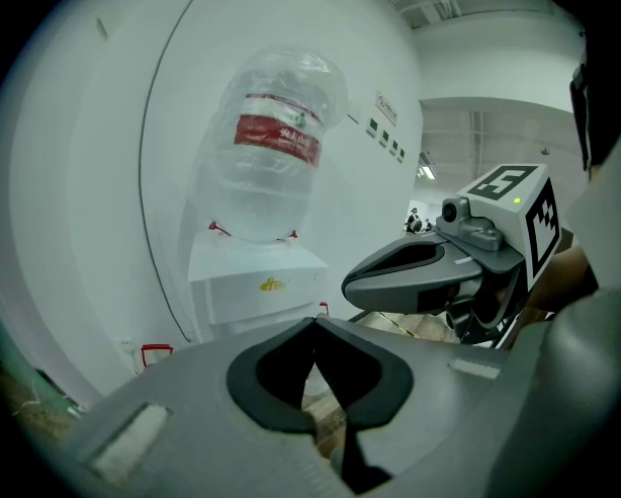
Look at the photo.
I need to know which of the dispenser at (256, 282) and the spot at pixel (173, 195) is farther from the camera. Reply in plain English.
In terms of distance to the camera, between the dispenser at (256, 282) and the spot at pixel (173, 195) the larger belongs to the spot at pixel (173, 195).
